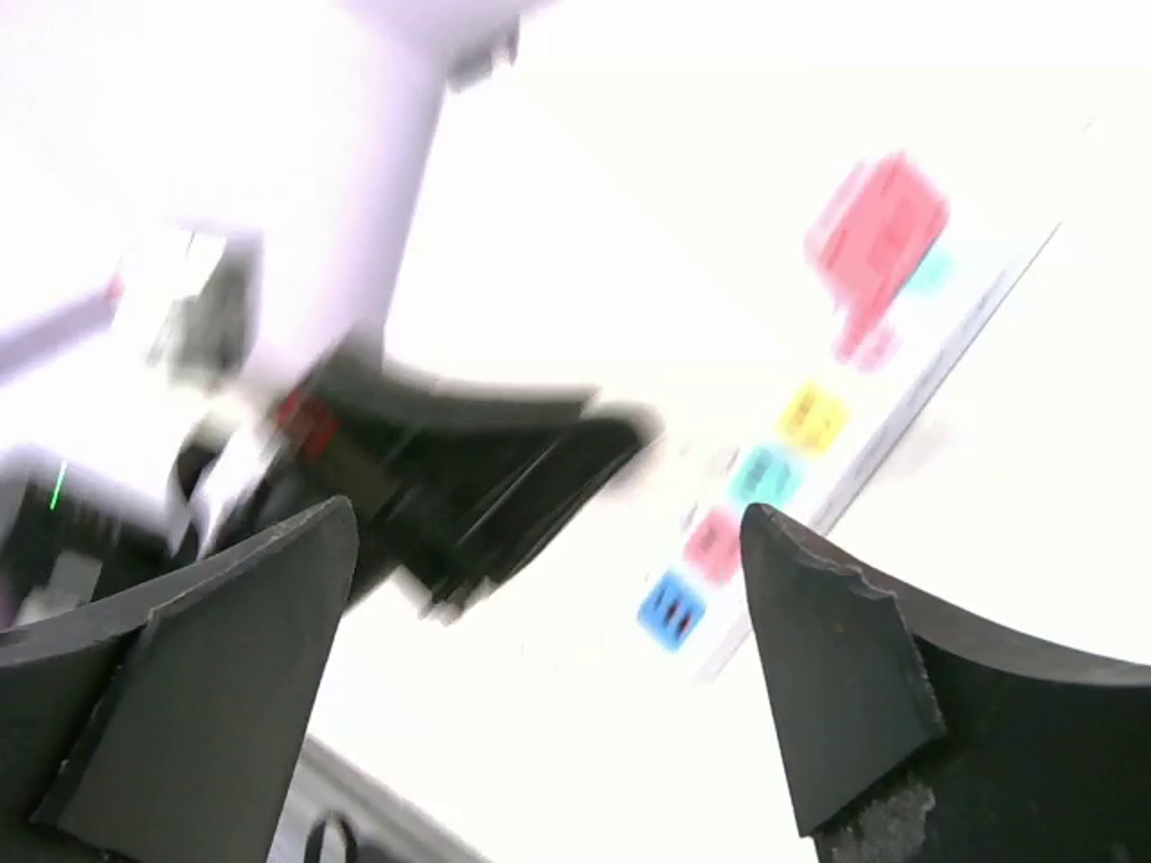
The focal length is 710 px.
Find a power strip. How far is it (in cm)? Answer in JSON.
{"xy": [846, 421], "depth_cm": 36.8}
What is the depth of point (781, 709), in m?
0.124
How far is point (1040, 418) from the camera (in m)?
0.308
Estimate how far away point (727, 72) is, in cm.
49.2
